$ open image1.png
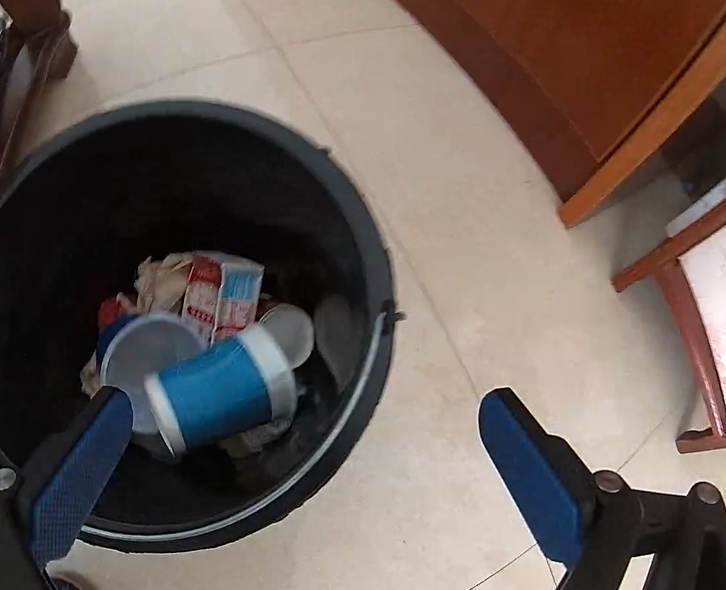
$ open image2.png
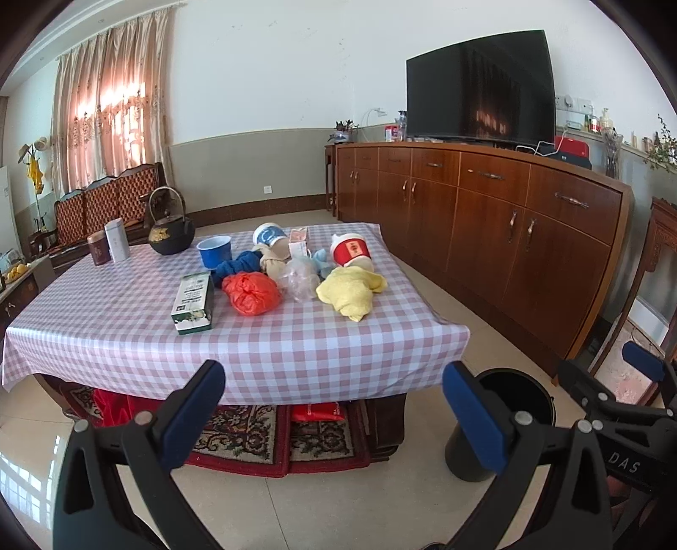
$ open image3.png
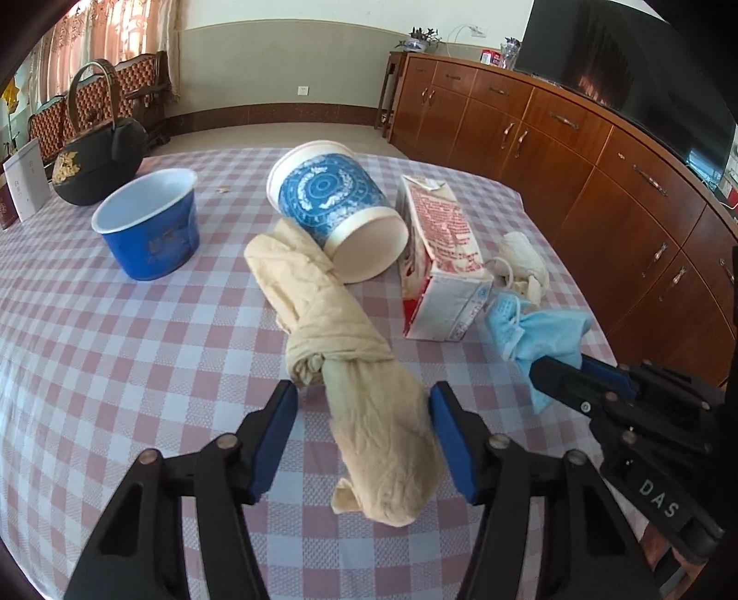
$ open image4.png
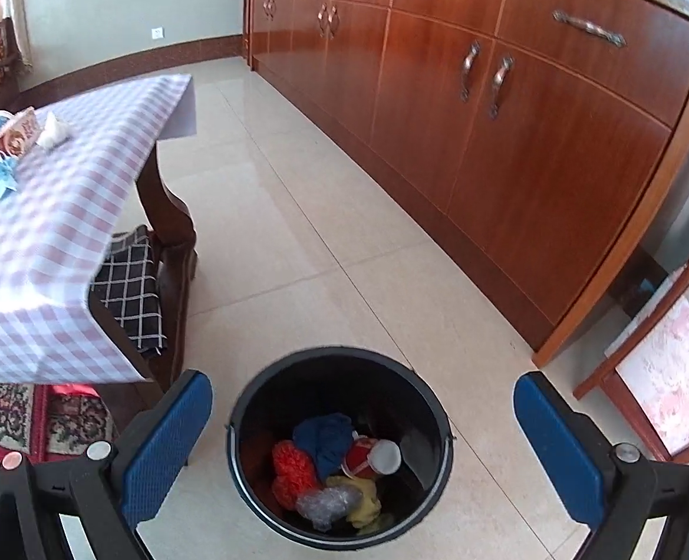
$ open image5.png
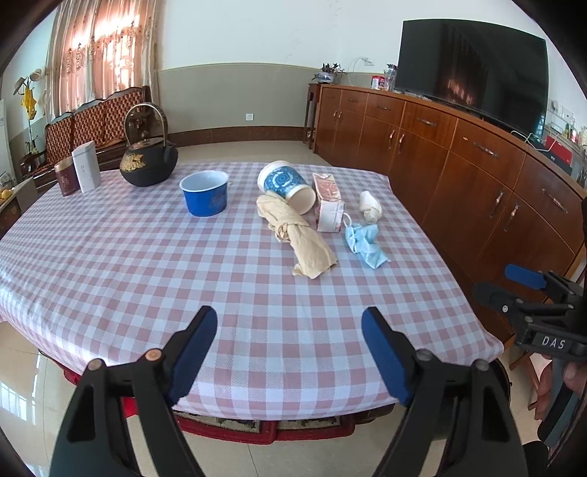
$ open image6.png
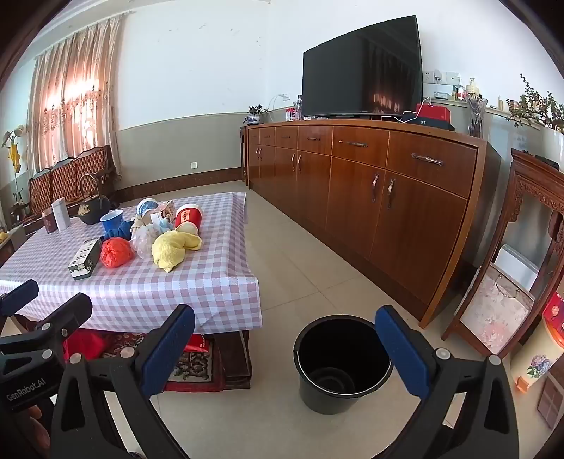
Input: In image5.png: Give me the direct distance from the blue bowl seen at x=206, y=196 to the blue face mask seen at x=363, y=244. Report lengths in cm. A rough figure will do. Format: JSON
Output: {"estimate_cm": 23}
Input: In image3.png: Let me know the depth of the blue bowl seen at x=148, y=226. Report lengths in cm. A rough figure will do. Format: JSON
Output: {"estimate_cm": 13}
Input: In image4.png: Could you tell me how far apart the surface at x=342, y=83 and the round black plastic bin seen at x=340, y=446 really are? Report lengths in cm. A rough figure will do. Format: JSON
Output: {"estimate_cm": 109}
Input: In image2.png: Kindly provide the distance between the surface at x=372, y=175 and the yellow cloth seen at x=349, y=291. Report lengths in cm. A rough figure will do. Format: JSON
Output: {"estimate_cm": 163}
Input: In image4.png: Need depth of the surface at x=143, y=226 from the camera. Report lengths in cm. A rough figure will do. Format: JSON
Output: {"estimate_cm": 73}
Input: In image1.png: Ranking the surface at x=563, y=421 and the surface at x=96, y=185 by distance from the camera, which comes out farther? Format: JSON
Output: {"estimate": "surface at x=563, y=421"}
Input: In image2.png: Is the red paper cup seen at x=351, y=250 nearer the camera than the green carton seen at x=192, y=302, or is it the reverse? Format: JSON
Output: {"estimate": "green carton"}
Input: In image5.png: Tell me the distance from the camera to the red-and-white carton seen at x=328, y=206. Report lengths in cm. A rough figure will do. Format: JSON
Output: {"estimate_cm": 30}
